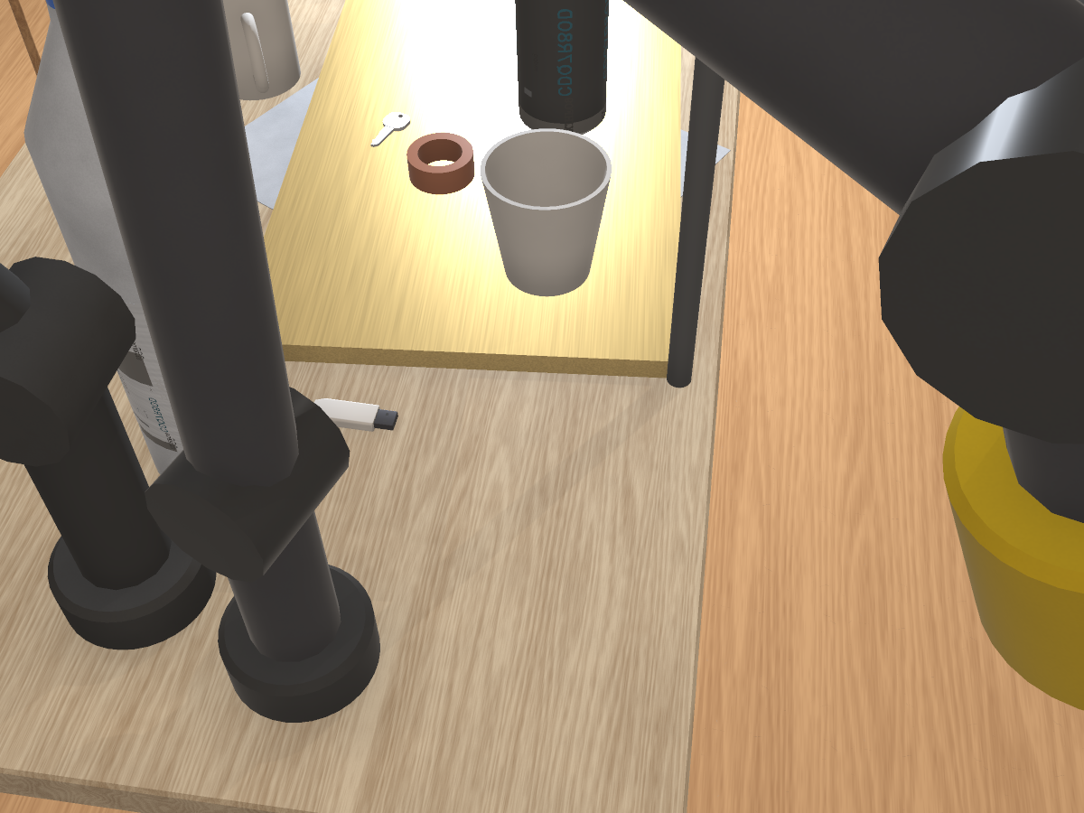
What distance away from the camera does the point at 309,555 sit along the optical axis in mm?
551

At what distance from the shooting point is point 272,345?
17.82 inches

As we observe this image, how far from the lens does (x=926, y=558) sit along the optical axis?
160.4 cm

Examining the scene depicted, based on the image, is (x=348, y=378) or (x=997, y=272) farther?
(x=348, y=378)

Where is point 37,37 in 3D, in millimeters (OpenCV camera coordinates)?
(-1023, -749, 2478)

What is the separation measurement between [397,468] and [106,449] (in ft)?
0.651

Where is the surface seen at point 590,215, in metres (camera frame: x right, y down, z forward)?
(0.030, -0.117, 0.749)

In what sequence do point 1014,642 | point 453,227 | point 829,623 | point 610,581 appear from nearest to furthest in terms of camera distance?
1. point 1014,642
2. point 610,581
3. point 453,227
4. point 829,623

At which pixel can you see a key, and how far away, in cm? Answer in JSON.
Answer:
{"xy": [391, 126], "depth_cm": 92.0}

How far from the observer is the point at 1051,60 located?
19.5 centimetres

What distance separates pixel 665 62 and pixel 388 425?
0.418 meters

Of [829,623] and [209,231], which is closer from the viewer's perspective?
[209,231]

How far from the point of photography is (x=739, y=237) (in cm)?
203.5

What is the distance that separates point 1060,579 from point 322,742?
1.439 ft

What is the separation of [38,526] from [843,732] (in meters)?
1.033

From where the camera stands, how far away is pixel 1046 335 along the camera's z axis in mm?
201

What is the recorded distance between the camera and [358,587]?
2.061 feet

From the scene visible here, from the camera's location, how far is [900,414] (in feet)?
5.810
